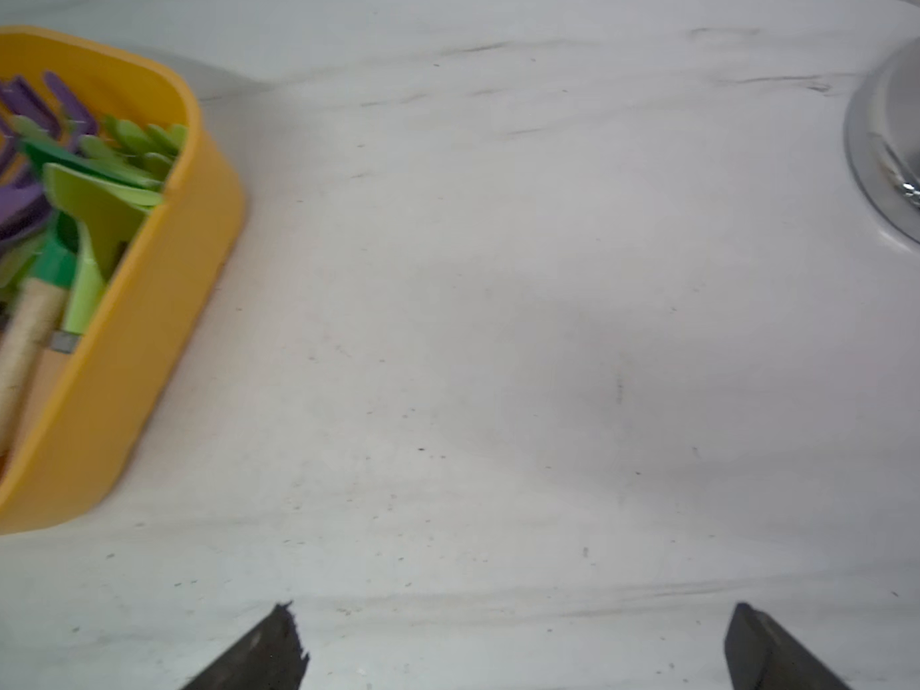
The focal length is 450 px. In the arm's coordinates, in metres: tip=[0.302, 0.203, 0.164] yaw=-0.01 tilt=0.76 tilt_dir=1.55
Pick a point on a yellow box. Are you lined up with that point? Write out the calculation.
Yellow box: pixel (64, 468)
Spot straight below the gripper: (519, 570)
Gap right in the picture ≈ -0.210 m
Gap up in the picture ≈ 0.044 m
Picture right, in the arm's axes = (cos(yaw), sin(yaw)) = (cos(-0.01), sin(-0.01)) = (1.000, -0.010)
Picture up, in the arm's axes = (-sin(yaw), cos(yaw)) = (0.010, 1.000)
Move = gap right × picture right + gap up × picture up = -0.210 × (1.000, -0.010) + 0.044 × (0.010, 1.000) = (-0.210, 0.046) m
Target = tip + move = (0.302, 0.203) + (-0.210, 0.046) = (0.092, 0.249) m
Length of the move = √((-0.210)² + 0.046²) = 0.215 m
Lined up (within 0.02 m)? 0.215 ≥ 0.02, so no
